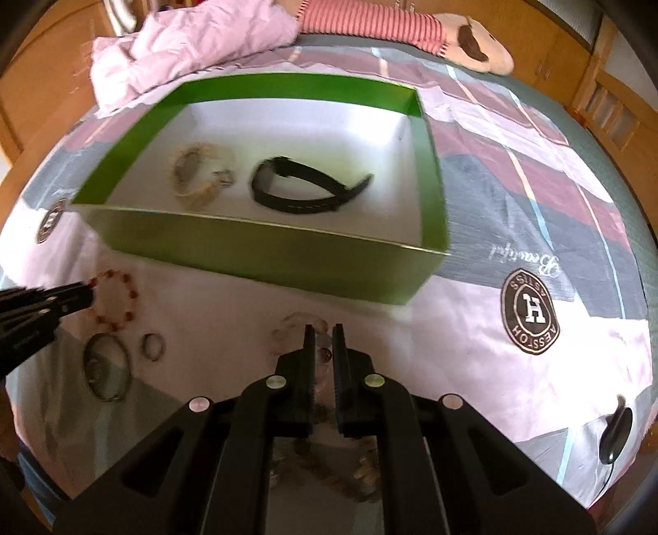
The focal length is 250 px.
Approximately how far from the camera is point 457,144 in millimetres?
243

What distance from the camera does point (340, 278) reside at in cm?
14.7

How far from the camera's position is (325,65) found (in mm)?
383

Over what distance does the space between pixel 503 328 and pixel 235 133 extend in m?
0.340

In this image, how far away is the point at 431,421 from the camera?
2.41 inches

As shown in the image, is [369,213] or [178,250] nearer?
[178,250]

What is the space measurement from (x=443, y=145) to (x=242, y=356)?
29.9 cm

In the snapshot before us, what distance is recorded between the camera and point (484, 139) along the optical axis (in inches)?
11.42

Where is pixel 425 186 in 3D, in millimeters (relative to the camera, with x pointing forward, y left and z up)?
(155, -67, 55)

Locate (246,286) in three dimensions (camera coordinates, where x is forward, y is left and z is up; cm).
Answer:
(17.3, 5.6, -1.3)

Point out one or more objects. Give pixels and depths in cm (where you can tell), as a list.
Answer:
- black watch (304,189): 21.5 cm
- cream watch (198,177): 22.1 cm
- bedspread (473,350): 15.6 cm
- green box (263,255): 13.9 cm
- pale pink bead bracelet (296,329)

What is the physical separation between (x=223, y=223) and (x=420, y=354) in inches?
5.68

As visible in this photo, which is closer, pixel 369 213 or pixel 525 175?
pixel 369 213

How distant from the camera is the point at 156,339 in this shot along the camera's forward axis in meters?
0.151

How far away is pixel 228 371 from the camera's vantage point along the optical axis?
14.6cm

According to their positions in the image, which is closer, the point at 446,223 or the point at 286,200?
the point at 446,223

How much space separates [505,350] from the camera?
155 mm

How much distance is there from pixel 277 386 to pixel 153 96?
59.9 cm
